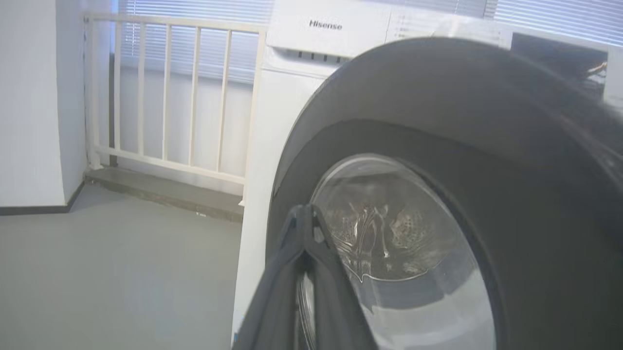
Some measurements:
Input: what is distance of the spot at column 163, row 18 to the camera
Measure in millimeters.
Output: 1171
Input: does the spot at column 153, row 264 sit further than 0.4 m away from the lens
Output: Yes
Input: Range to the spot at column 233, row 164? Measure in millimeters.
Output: 1321
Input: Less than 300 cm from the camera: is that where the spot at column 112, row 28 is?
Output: Yes
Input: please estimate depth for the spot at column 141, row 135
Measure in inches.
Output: 54
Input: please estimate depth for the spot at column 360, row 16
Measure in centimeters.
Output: 37
